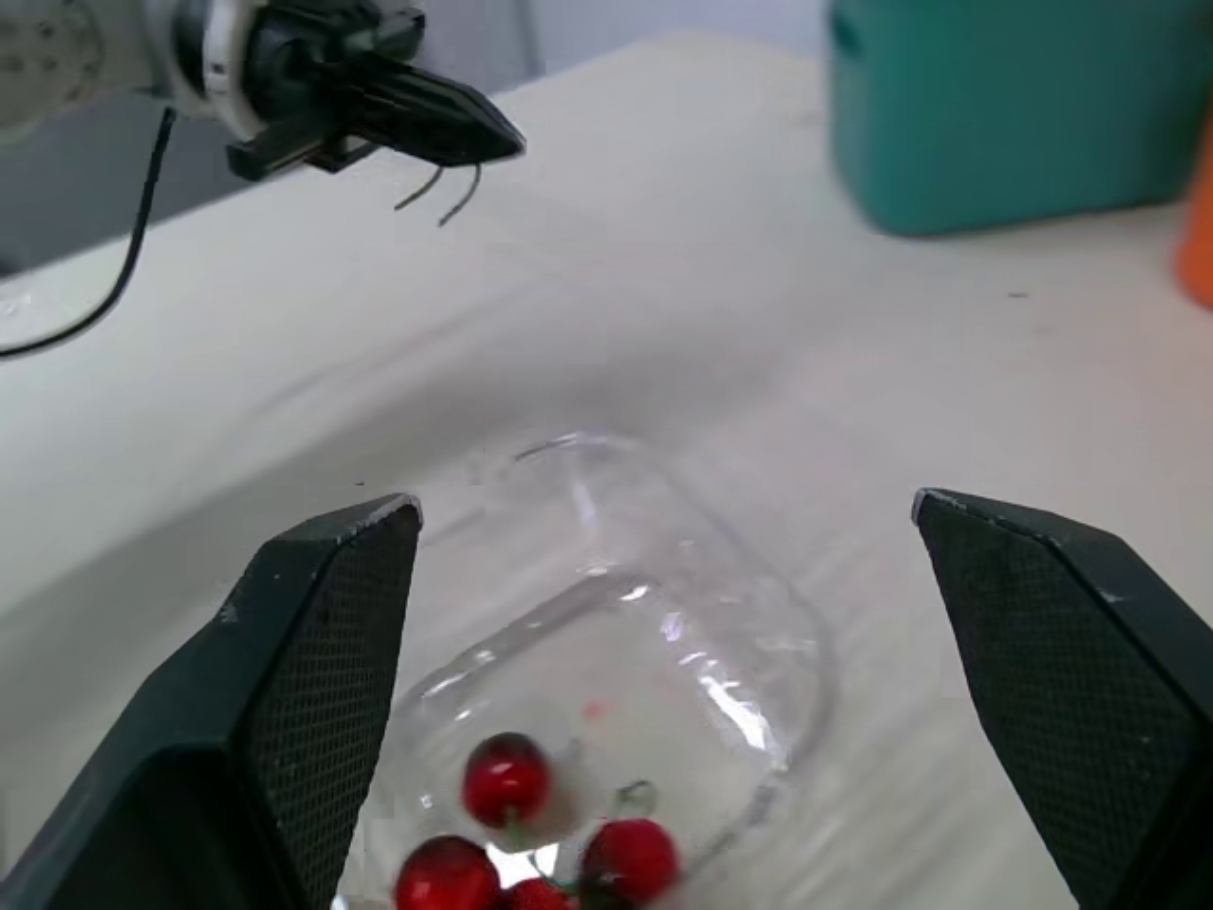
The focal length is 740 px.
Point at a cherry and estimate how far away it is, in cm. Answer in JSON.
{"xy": [448, 873], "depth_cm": 21.6}
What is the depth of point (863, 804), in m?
0.245
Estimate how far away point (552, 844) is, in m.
0.251
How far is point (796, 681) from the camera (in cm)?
27.9
